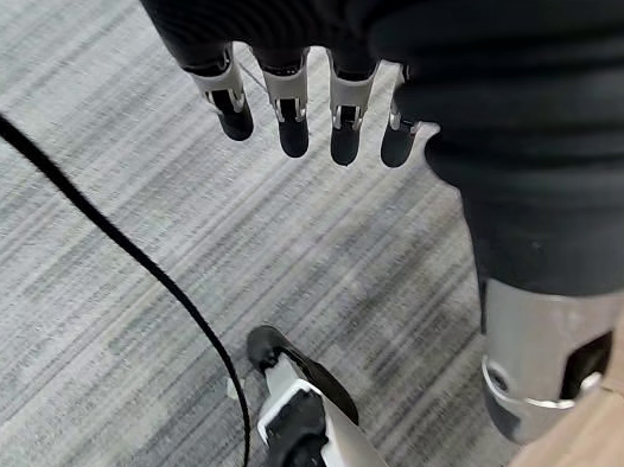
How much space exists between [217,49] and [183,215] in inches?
18.33

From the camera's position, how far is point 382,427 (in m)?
0.498

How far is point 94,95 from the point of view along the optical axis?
0.561 meters

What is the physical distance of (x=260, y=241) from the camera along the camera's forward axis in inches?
21.10

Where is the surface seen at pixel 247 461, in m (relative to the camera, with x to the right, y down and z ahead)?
(-0.085, 0.300, 0.479)

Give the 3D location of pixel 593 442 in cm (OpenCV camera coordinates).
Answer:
(34.8, 25.9, 44.4)

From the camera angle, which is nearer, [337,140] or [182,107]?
[337,140]

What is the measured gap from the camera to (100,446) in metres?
0.475

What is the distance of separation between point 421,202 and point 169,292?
387 mm

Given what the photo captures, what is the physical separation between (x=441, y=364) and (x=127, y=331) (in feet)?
1.432

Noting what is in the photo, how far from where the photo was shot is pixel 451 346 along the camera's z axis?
52.2 centimetres

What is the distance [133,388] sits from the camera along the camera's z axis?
0.491 metres

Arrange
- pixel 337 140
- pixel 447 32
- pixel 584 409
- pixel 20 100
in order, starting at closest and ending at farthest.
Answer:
pixel 447 32
pixel 337 140
pixel 584 409
pixel 20 100

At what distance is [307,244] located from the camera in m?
0.539

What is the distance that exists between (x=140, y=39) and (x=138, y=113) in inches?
4.66

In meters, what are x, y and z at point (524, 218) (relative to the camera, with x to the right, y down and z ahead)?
(0.029, -0.002, 0.050)

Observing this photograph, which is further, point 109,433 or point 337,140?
point 109,433

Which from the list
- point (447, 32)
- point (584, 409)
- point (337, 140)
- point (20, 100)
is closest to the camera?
point (447, 32)

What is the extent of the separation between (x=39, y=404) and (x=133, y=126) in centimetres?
39.8

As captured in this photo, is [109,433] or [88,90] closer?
[109,433]

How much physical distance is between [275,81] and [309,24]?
78mm

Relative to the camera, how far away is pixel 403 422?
0.501 meters

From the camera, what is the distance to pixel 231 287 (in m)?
0.522
